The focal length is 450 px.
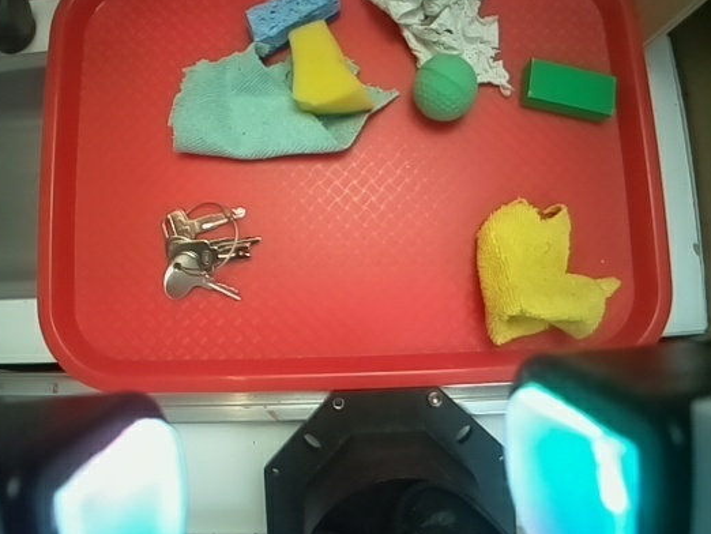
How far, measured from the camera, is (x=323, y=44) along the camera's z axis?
11.06 inches

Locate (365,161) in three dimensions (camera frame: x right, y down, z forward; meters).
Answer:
(0.007, -0.072, 0.306)

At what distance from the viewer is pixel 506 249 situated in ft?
0.945

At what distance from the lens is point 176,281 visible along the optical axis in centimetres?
29.4

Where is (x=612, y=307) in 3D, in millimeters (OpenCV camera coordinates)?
(177, 28, 306)

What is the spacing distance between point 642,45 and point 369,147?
21.2 centimetres

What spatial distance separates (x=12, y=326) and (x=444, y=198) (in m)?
0.315

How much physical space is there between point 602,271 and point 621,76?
14.2cm

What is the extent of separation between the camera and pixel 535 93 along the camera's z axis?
30.1cm

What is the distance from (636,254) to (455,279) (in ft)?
0.433

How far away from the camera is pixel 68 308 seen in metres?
0.289

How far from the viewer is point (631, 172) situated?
1.017ft

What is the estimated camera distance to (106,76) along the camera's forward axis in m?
0.303

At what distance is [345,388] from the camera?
0.281m

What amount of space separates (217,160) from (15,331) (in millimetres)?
187

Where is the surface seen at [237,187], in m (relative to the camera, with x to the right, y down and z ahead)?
(-0.079, -0.054, 0.301)

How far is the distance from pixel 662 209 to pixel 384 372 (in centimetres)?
22.1

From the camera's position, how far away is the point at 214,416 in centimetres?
29.6
